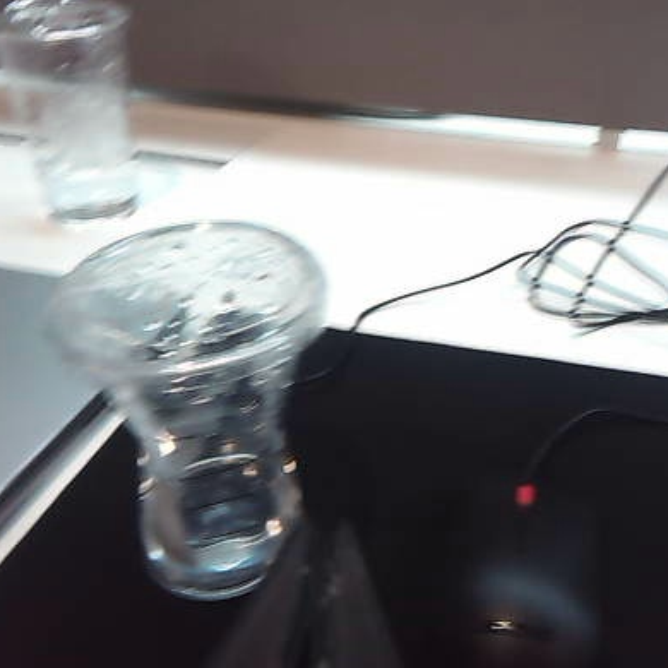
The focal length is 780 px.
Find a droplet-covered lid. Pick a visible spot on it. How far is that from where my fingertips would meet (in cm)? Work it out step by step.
Where the fingertips would meet: pixel (327, 557), depth ≈ 9.6 cm
Droplet-covered lid: pixel (194, 298), depth ≈ 25.9 cm
Ahead = object depth − fingertip depth = 25.9 − 9.6 = 16.3 cm
Right of the fingertips ≈ -6.0 cm
Down from the fingertips ≈ -2.2 cm
Total distance = √(ahead² + right² + down²) = √(16.3² + (-6.0)² + (-2.2)²) = 17.5 cm
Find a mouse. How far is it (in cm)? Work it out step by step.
Pixel: (521, 540)
Edges: (454, 575), (595, 575)
Size in the image = 595 − 454 = 141 px
Actual size ≈ 5.0 cm
Depth = focal length × actual size ÷ size in the image = 780 × 5.0 ÷ 141 = 27.7 cm
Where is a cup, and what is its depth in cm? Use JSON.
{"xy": [57, 41], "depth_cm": 50.8}
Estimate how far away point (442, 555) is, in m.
0.301
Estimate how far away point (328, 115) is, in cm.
80.2
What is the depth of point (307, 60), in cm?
74.6
